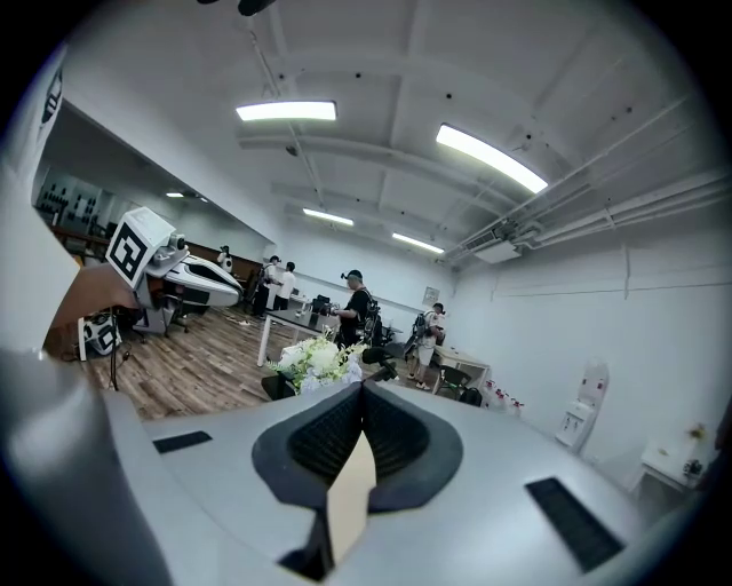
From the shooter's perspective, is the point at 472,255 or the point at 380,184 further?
the point at 472,255

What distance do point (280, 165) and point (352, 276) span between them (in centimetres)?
292.2

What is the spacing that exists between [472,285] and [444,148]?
316.8 centimetres

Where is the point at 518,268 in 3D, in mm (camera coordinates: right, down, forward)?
(2803, -520, 2540)

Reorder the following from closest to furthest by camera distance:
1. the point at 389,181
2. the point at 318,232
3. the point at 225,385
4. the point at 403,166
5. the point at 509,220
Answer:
the point at 225,385 < the point at 509,220 < the point at 403,166 < the point at 389,181 < the point at 318,232

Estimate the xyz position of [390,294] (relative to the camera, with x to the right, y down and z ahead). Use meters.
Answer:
(0.679, -0.052, 4.709)

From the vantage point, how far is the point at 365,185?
3033 millimetres

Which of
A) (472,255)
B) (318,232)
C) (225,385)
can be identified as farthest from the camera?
(318,232)

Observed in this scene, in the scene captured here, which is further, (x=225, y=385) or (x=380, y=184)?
(x=380, y=184)

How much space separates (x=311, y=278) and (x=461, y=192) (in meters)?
4.074

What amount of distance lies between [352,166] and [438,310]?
301.8cm

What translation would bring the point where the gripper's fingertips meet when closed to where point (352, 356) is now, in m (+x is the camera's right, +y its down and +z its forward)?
(-0.028, 0.106, 0.336)

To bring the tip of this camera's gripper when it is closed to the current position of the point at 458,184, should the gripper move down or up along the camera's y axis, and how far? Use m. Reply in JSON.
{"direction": "up", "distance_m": 1.764}

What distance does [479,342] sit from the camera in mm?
3063

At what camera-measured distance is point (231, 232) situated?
4336 mm

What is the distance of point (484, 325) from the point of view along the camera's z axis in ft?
10.145

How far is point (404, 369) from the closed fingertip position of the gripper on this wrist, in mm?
3837

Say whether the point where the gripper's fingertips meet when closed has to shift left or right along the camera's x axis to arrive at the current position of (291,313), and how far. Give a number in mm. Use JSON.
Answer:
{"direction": "left", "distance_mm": 1051}

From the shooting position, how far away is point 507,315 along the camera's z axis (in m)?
2.568

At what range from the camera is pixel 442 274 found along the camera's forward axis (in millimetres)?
4668

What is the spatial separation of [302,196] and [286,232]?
150.1 cm

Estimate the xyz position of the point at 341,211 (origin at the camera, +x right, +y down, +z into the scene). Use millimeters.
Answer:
(-563, -1965, 3707)

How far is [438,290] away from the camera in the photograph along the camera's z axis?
184.39 inches

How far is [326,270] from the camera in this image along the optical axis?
471.7 centimetres

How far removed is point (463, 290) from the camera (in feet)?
13.953

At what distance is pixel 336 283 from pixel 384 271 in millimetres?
1363

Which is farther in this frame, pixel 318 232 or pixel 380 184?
pixel 318 232
